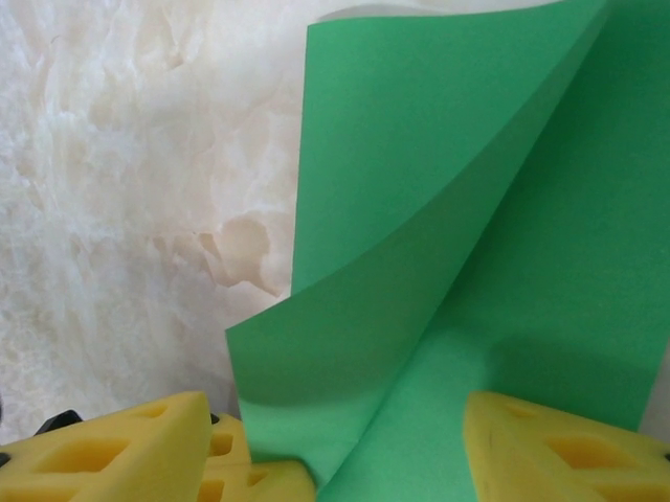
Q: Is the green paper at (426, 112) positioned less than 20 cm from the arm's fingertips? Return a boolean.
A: True
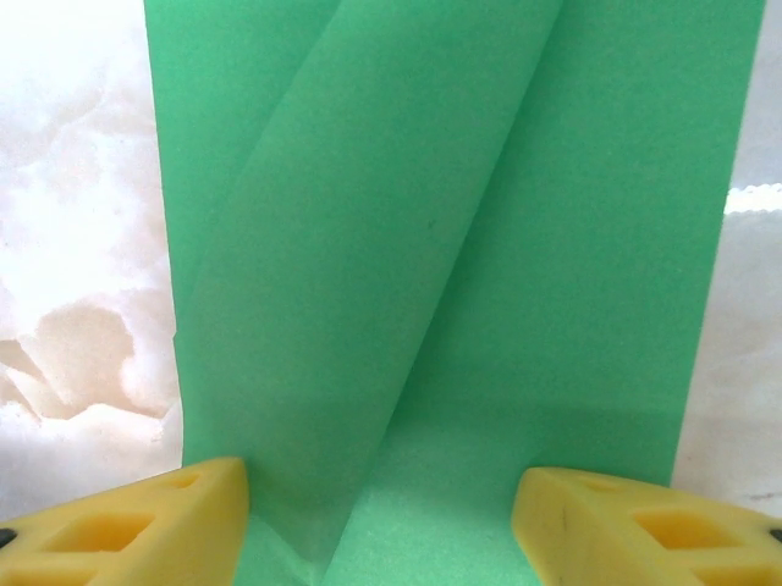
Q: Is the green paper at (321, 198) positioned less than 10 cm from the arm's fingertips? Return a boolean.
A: True
